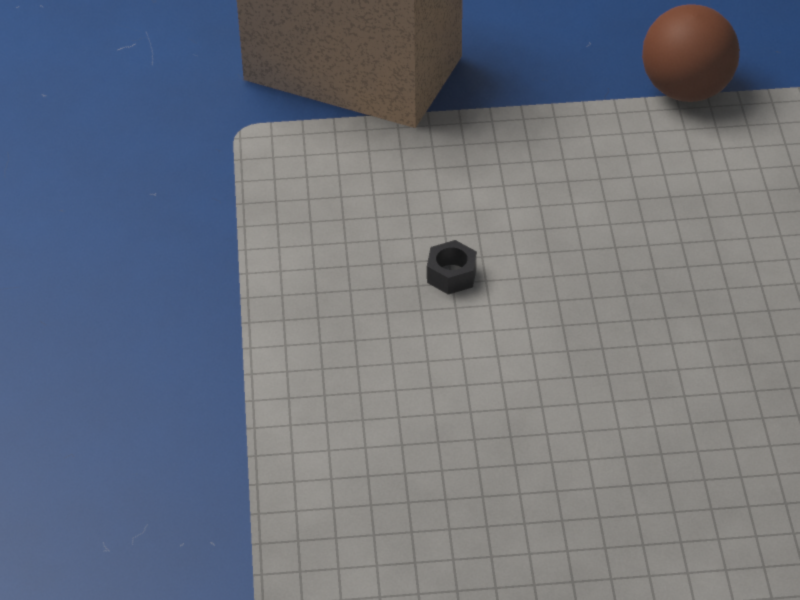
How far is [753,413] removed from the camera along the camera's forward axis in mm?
815

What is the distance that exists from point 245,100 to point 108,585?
0.884 ft

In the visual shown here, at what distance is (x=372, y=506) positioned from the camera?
2.578ft

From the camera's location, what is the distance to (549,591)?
75.8cm

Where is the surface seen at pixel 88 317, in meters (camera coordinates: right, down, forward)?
(-0.127, 0.007, 0.855)

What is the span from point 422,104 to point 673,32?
0.114 metres

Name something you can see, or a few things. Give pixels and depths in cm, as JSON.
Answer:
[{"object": "nut", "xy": [451, 257], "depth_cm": 87.0}]

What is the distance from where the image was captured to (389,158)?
0.918 meters

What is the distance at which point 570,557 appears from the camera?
0.768 m

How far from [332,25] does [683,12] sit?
0.154 m

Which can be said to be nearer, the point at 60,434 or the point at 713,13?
the point at 60,434

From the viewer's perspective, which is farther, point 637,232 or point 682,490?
point 637,232

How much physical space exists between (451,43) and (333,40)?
60 mm

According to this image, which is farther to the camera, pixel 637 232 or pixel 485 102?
pixel 485 102

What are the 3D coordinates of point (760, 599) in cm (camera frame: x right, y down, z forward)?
(12.9, 10.7, 75.4)

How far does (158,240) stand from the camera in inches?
34.86

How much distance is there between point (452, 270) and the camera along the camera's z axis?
856mm

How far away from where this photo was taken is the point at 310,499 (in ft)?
2.586
